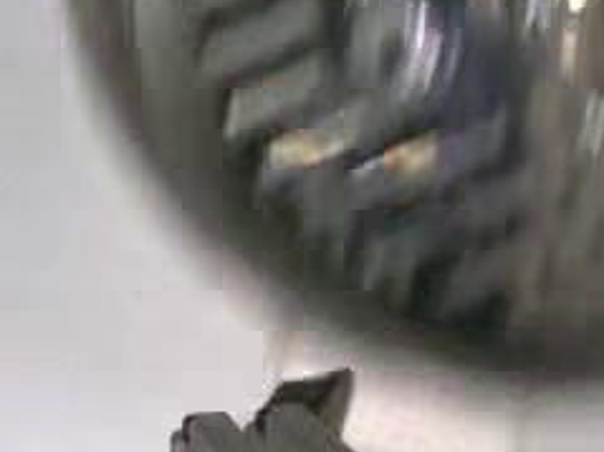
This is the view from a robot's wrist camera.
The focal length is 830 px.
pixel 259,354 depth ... 18.3 inches
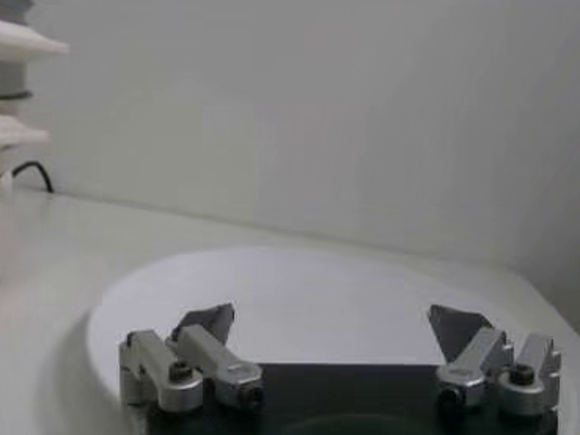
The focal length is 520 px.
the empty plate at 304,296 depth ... 18.0 inches
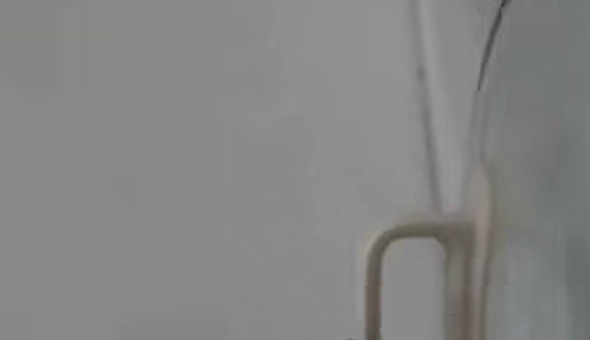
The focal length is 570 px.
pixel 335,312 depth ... 21.9 inches
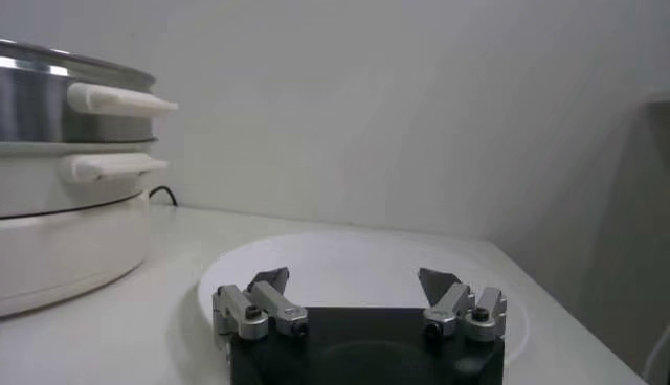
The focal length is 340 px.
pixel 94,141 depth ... 11.6 inches
